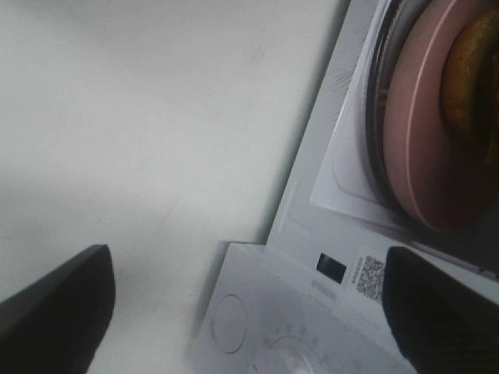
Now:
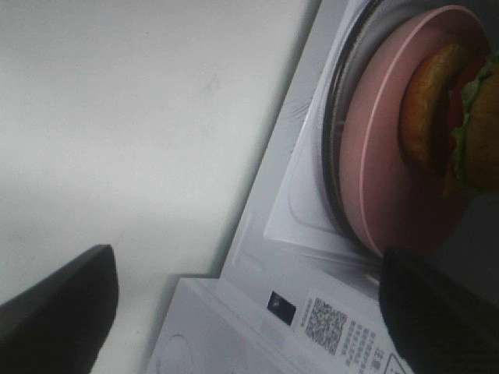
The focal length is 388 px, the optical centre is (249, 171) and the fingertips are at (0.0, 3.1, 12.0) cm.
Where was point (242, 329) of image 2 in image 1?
[295, 288]
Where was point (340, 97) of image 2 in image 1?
[384, 64]
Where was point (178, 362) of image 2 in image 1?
[233, 320]
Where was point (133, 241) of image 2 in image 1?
[185, 210]
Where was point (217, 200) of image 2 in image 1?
[263, 169]
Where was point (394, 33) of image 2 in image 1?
[435, 0]
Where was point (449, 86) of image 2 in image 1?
[492, 51]
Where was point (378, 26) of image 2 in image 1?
out of view
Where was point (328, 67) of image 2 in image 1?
[371, 34]
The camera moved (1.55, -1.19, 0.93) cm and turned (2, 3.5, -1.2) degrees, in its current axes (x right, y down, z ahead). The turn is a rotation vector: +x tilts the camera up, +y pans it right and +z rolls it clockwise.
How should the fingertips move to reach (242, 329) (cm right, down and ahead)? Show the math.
Same point in image 1: (295, 288)
Lens distortion: small
Corrected for the turn = (295, 288) rotated by (-2, -3.5, 1.2) degrees = (269, 303)
Parallax in x = 269 - 242 = 27 px
Pixels from centre = 269 - 249 = 20 px
Depth = (focal length * move right - pixels from centre * move ahead) / parallax = (388 * 1.55 - 20 * 0.93) / 27 = (601.4 - 18.6) / 27 = 582.8 / 27 = 21.6 cm
Right of the camera = (x - centre x) * depth / focal length = (242 - 249) * 21.6 / 388 = -0.4 cm
Down from the camera = (y - centre y) * depth / focal length = (329 - 171) * 21.6 / 388 = 8.8 cm
From the fingertips = (right, down, depth) - fingertips = (-0.4, 8.8, 21.6) - (0.0, 3.1, 12.0) = (-0.4, 5.7, 9.6) cm
If I closed now, would that point be between the fingertips? no
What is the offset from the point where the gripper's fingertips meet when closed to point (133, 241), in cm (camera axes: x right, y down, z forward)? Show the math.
Same point in image 1: (185, 210)
Lens distortion: small
Corrected for the turn = (185, 210) rotated by (-2, -3.5, 1.2) degrees = (159, 223)
Parallax in x = 159 - 133 = 26 px
Pixels from centre = 159 - 249 = -90 px
Depth = (focal length * move right - pixels from centre * move ahead) / parallax = (388 * 1.55 - (-90) * 0.93) / 26 = (601.4 - (-83.7)) / 26 = 685.1 / 26 = 26.4 cm
Right of the camera = (x - centre x) * depth / focal length = (133 - 249) * 26.4 / 388 = -7.9 cm
Down from the camera = (y - centre y) * depth / focal length = (241 - 171) * 26.4 / 388 = 4.8 cm
From the fingertips = (right, down, depth) - fingertips = (-7.9, 4.8, 26.4) - (0.0, 3.1, 12.0) = (-7.9, 1.7, 14.4) cm
If I closed now, would that point be between the fingertips? no
